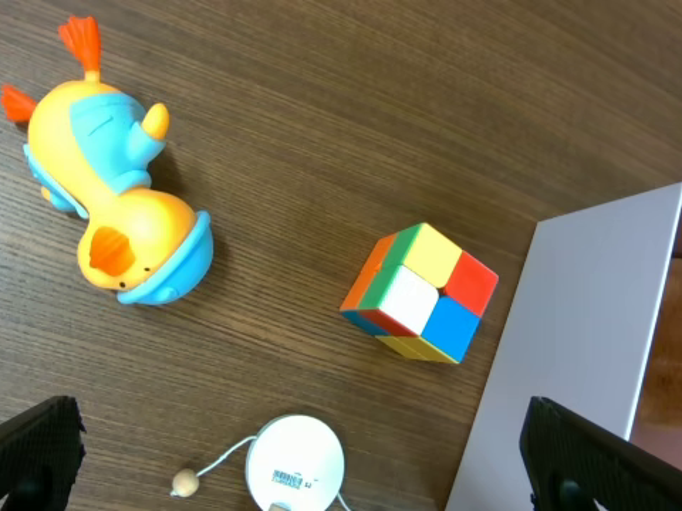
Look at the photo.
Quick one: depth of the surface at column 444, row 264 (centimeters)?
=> 22.6 centimeters
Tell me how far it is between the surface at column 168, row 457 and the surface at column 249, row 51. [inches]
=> 8.7 inches
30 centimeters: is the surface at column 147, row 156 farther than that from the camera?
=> no
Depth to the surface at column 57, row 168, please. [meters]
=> 0.179 meters
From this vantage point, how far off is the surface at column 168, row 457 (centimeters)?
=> 21.3 centimeters
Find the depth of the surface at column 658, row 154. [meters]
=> 0.370 meters
